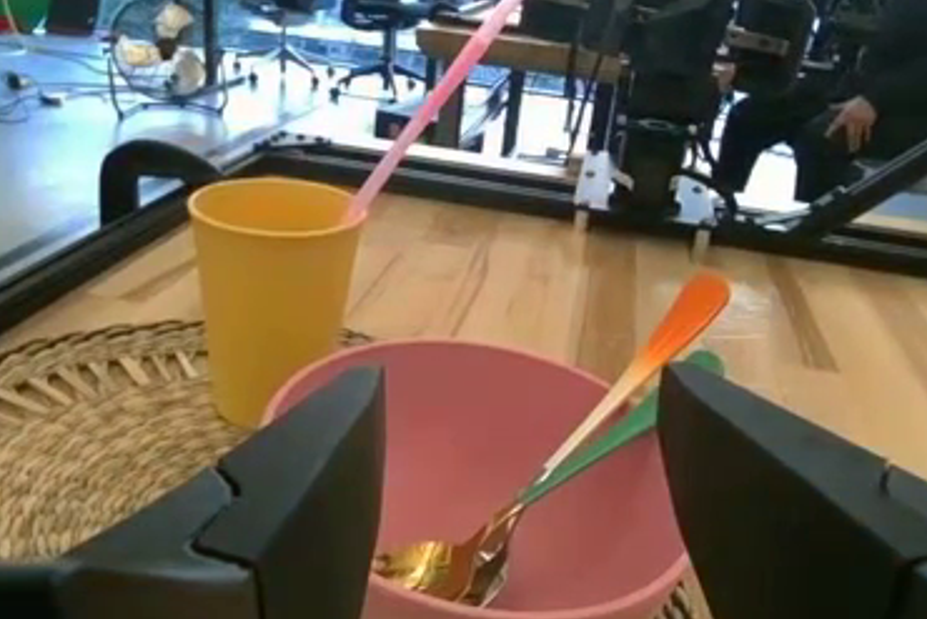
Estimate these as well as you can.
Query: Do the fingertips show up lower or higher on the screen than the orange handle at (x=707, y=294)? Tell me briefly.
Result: In the picture, the fingertips appear lower than the orange handle at (x=707, y=294).
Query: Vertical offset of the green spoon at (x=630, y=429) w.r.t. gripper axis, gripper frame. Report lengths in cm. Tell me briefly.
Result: 10.4 centimeters down in the wrist view.
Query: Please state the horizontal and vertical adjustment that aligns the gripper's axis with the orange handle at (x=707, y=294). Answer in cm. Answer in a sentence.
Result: Move 9.2 centimeters right and 6.8 centimeters down.
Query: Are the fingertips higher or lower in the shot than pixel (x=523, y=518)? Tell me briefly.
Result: In the shot, the fingertips appear higher than pixel (x=523, y=518).
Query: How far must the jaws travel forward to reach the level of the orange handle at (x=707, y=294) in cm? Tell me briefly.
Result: 20.8 centimeters.
